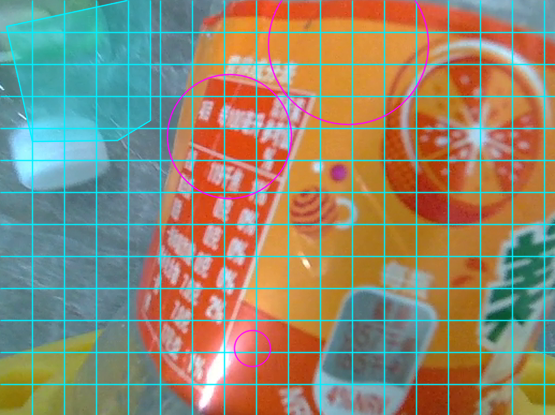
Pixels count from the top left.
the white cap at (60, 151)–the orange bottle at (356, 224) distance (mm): 133
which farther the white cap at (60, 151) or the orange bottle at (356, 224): white cap
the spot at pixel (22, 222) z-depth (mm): 179
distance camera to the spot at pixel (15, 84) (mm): 185
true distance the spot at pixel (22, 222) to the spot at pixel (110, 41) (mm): 94
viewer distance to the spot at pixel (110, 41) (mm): 199
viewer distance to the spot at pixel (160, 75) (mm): 204
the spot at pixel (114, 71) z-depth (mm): 199
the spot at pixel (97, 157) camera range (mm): 155
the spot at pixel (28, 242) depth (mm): 179
